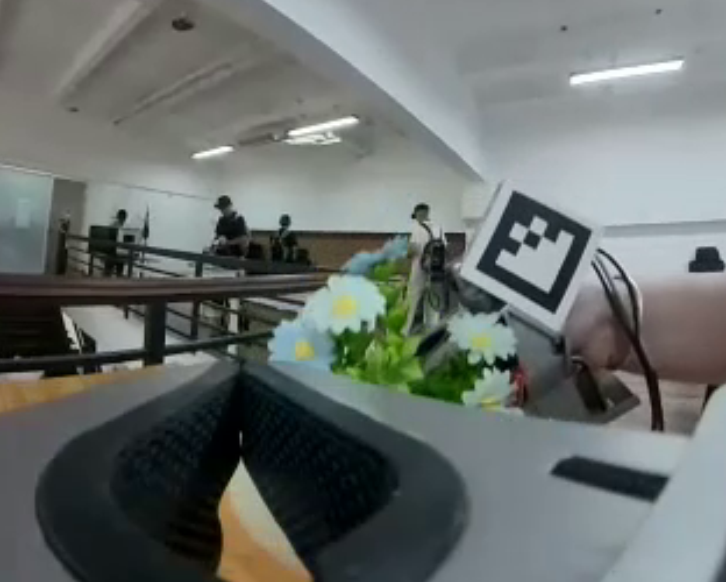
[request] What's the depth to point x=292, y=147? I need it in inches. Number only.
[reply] 238.6
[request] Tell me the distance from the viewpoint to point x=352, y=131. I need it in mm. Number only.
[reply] 5557
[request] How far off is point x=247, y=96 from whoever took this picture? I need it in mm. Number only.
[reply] 4688
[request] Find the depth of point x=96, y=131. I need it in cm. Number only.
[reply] 437.0
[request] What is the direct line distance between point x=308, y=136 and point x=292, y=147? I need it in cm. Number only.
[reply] 94.5
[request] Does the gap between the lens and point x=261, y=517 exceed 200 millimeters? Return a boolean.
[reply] true
